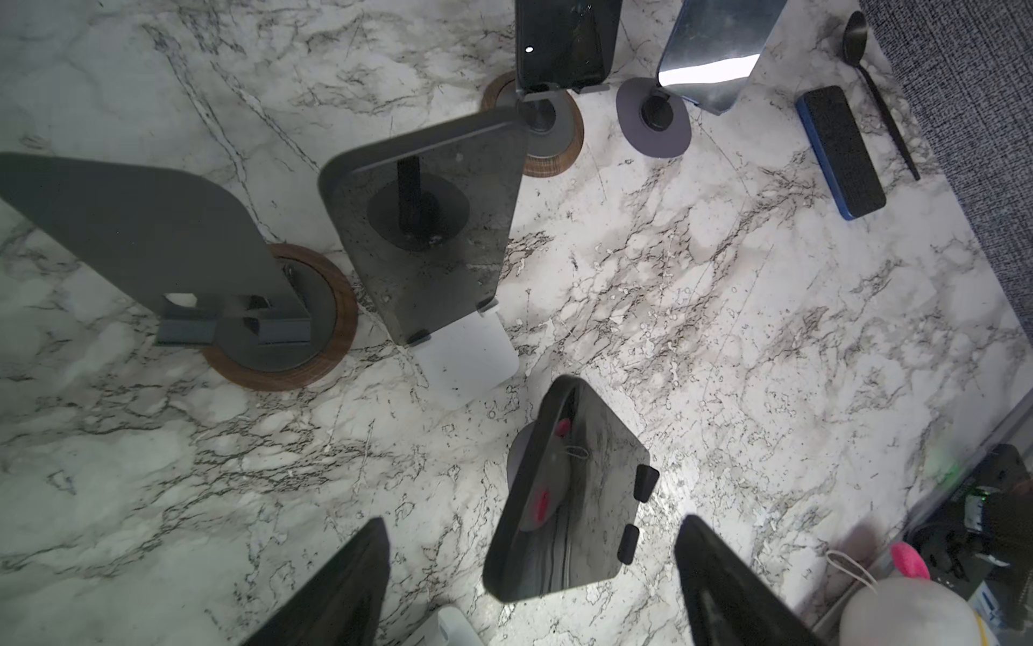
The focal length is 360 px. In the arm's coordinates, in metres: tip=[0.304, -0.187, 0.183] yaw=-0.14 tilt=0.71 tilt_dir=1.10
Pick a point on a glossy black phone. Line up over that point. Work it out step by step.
Glossy black phone: pixel (576, 504)
Spot straight below the gripper: (513, 521)
Error right in the image ≈ 0.032 m
Error up in the image ≈ -0.004 m
Image right, in the arm's axes = (cos(yaw), sin(yaw)) = (cos(-0.14), sin(-0.14)) = (0.990, -0.140)
Image up, in the arm's axes = (-sin(yaw), cos(yaw)) = (0.140, 0.990)
Move = error right × image right + error up × image up = 0.032 × (0.990, -0.140) + (-0.004) × (0.140, 0.990) = (0.031, -0.008) m
New position = tip + move = (0.304, -0.187) + (0.031, -0.008) = (0.335, -0.195) m
Length of the move = √(0.031² + (-0.008)²) = 0.032 m
Lined up already (within 0.02 m)? 0.032 ≥ 0.02, so no
